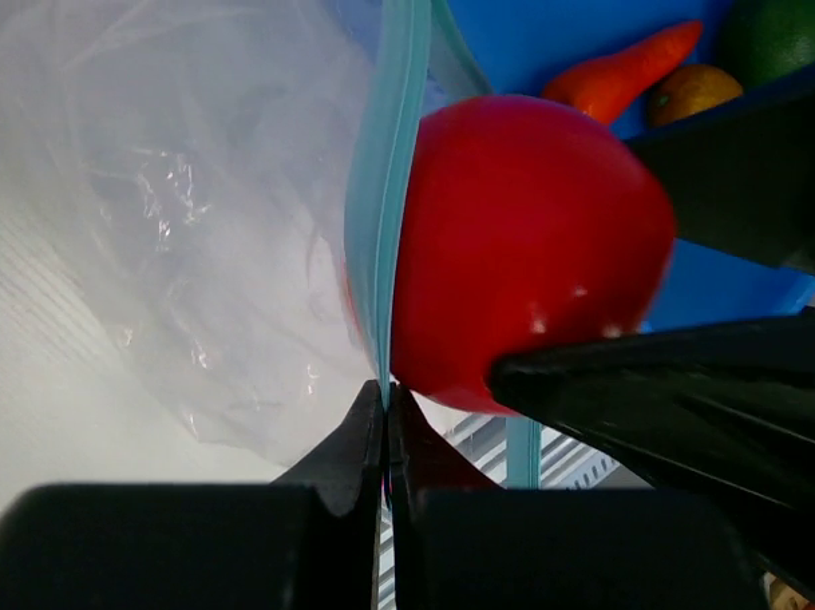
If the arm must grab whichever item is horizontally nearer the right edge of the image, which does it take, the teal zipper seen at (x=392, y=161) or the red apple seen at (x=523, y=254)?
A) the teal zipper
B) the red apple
B
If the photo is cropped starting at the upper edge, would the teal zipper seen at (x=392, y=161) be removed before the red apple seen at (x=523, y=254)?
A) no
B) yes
B
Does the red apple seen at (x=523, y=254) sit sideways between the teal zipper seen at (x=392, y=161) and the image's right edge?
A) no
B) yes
B
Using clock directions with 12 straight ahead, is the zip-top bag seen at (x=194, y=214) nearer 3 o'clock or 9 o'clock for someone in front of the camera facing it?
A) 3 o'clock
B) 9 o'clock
A
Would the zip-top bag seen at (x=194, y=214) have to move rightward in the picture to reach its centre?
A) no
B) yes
B
